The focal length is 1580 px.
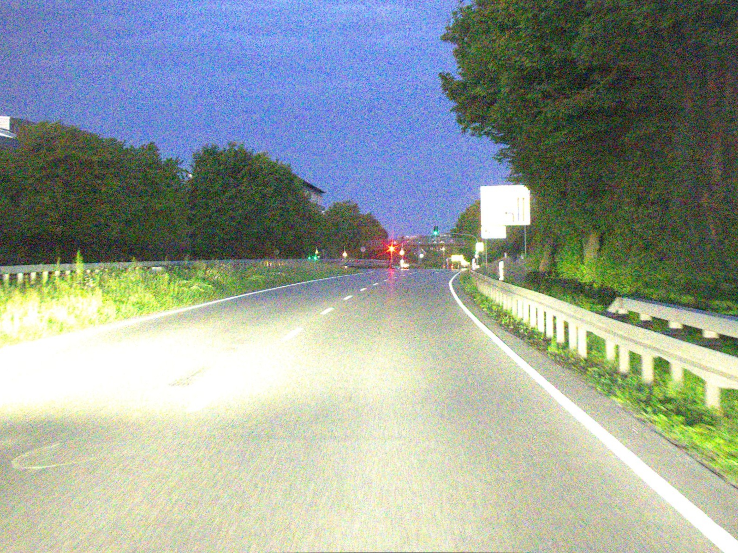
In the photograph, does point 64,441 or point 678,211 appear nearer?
point 64,441

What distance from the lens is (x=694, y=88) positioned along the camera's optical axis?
2536cm

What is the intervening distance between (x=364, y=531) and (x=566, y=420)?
19.5 feet

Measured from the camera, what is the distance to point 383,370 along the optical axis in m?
19.5

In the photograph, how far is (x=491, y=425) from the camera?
13576mm

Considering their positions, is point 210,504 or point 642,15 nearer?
point 210,504

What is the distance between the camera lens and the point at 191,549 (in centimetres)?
801

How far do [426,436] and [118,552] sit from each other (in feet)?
17.3

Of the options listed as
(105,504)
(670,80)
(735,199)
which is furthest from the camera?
(670,80)

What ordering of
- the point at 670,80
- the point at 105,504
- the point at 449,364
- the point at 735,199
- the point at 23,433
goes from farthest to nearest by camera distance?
the point at 670,80, the point at 735,199, the point at 449,364, the point at 23,433, the point at 105,504

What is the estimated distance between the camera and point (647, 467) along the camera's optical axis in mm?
10983

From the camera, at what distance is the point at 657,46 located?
1007 inches

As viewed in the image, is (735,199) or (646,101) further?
(646,101)

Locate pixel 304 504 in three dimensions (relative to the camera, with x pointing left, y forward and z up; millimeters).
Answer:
(384, 9416, -1349)

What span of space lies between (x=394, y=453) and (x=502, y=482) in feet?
5.08

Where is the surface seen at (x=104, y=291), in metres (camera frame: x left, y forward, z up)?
(6.46, 38.66, -0.36)

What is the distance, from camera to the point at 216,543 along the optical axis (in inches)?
320

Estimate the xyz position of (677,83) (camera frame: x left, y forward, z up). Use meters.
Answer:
(-5.00, 25.55, 3.12)

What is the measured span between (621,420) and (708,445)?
1.59 metres

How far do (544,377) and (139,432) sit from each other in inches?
276

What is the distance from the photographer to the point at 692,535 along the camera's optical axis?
8381 millimetres

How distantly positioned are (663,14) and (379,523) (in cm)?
1352

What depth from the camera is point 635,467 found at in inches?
430
